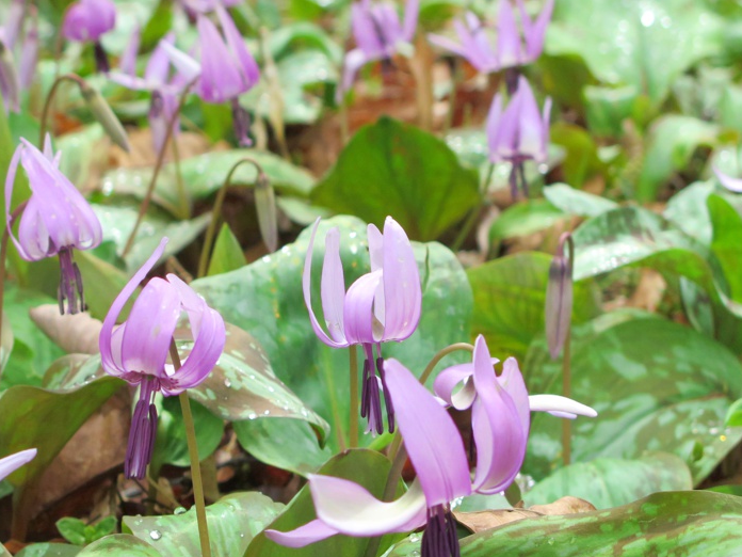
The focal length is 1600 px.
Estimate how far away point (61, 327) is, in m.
0.61
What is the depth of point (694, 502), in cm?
42.3
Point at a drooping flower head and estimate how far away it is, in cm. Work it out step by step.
Position in the image: (152, 350)
Edge pixels: (135, 477), (166, 238)
Size in the image = √((166 - 135)² + (477 - 238)²) = 241 px
Actual size ≈ 6.4 cm
Depth = focal length × actual size / size in the image = 1600 × 6.4 / 241 = 42.5 cm
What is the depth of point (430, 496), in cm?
37.2
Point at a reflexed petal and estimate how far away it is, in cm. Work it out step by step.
Position in the image: (428, 438)
Edge pixels: (392, 359), (455, 497)
Size in the image = √((455 - 392)² + (497 - 359)²) = 152 px
Actual size ≈ 3.5 cm
Depth = focal length × actual size / size in the image = 1600 × 3.5 / 152 = 36.8 cm
